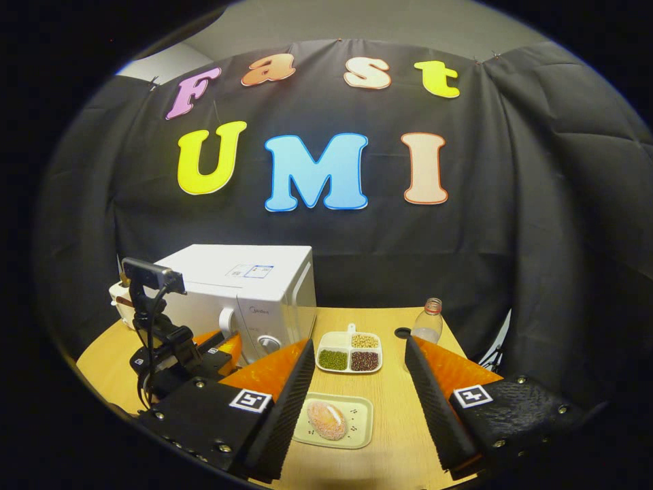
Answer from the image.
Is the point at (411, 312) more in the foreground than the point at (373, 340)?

No

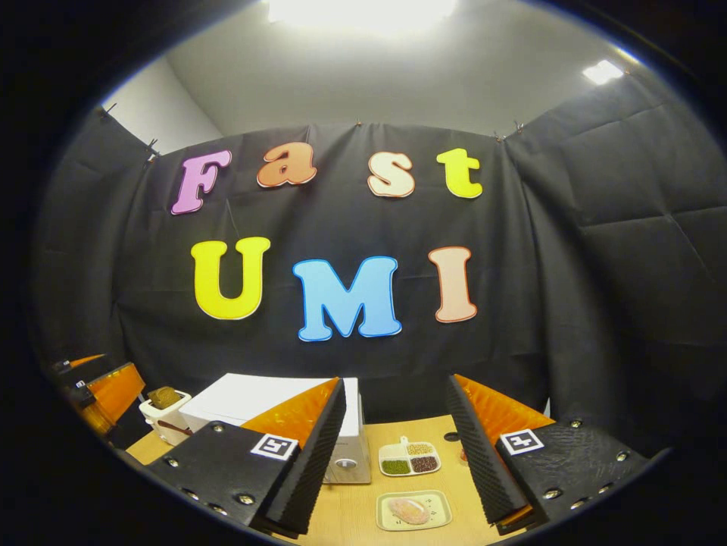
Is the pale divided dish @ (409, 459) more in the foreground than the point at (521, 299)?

Yes

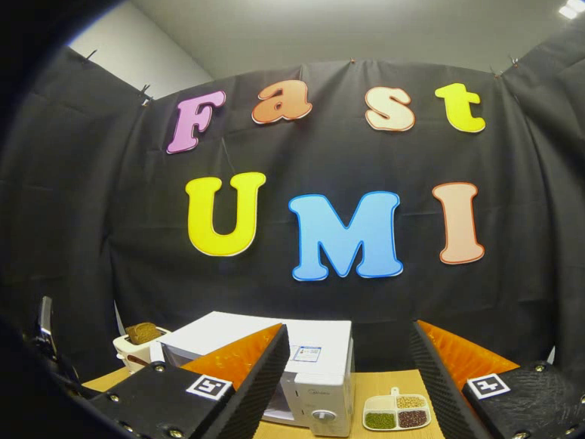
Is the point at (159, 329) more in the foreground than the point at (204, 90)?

Yes

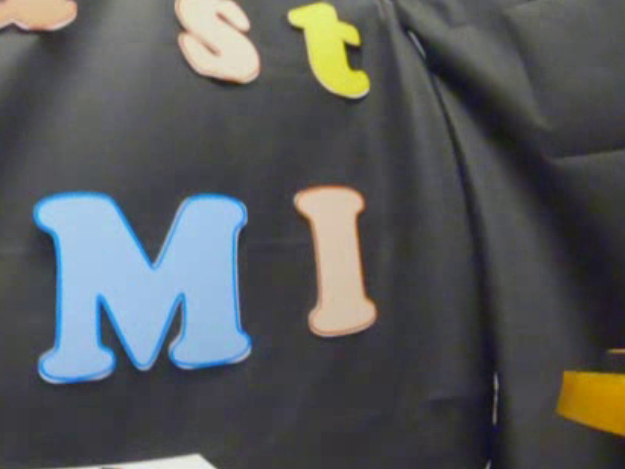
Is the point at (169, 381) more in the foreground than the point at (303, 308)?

Yes

